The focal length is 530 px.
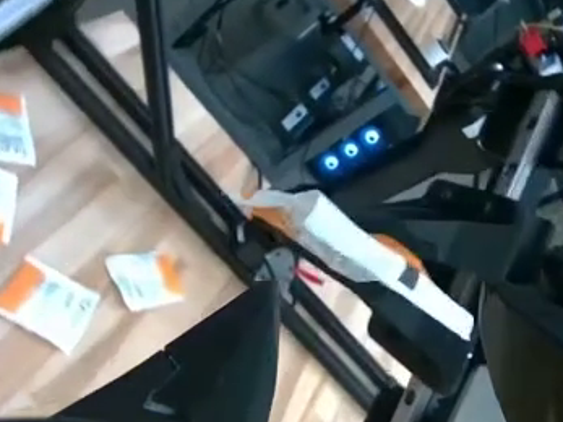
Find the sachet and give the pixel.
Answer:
(344, 255)

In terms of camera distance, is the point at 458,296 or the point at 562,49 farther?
the point at 562,49

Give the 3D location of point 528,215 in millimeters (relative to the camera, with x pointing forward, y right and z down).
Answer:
(185, 90, 1)

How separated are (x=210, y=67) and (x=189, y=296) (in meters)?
1.405

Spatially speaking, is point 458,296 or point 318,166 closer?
point 458,296

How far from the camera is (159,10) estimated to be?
57.4 cm

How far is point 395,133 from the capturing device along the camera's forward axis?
2078 mm

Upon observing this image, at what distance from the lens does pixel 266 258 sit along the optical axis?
2.350 ft

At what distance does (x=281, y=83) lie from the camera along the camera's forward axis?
85.07 inches

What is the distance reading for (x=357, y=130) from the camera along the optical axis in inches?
82.11

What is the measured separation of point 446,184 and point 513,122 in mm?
40

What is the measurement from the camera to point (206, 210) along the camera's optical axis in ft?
2.357

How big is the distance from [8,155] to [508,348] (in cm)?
58.6

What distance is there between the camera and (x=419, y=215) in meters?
0.192

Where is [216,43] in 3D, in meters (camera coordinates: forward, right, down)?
(1.909, -0.223, -0.593)

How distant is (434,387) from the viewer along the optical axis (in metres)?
0.184

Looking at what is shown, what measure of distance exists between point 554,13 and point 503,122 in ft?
14.702

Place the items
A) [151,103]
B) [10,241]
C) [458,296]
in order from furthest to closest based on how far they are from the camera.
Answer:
[151,103]
[10,241]
[458,296]
